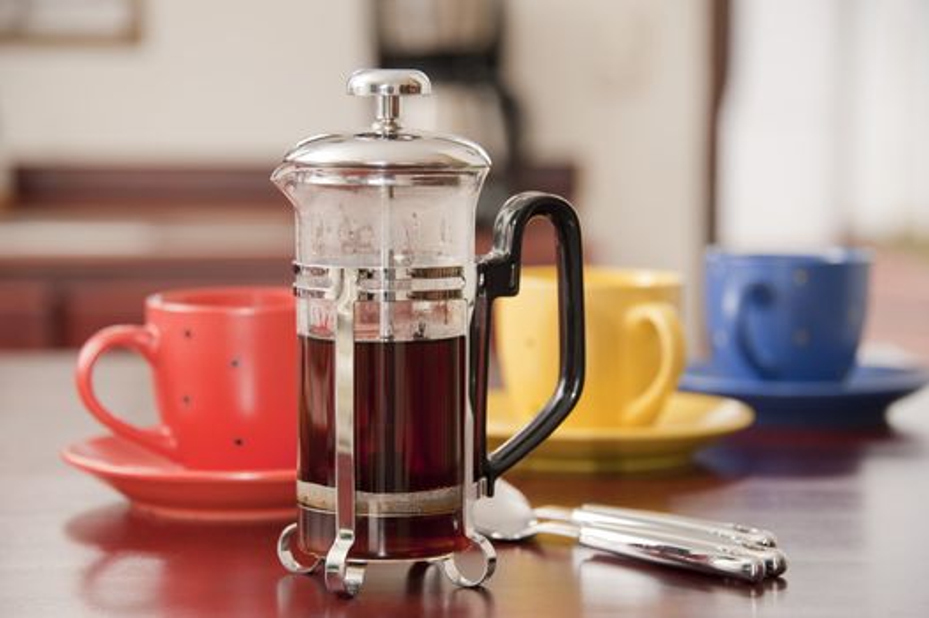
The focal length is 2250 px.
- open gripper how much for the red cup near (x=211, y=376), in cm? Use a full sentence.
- For the red cup near (x=211, y=376), the width is 8.8 centimeters.
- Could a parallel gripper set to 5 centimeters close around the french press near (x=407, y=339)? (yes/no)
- no
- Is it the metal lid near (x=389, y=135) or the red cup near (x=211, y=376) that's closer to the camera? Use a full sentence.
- The metal lid near (x=389, y=135) and the red cup near (x=211, y=376) differ in depth, and the closer of them is the metal lid.
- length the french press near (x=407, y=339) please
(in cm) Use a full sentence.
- The true length of the french press near (x=407, y=339), not its pixel size, is 17.4 centimeters.
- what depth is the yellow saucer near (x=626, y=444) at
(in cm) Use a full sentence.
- Seen from the camera, the yellow saucer near (x=626, y=444) lies at a depth of 99.3 centimeters.
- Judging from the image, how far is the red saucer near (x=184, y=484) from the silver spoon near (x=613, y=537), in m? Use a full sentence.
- The distance from the red saucer near (x=184, y=484) to the silver spoon near (x=613, y=537) is 0.176 meters.
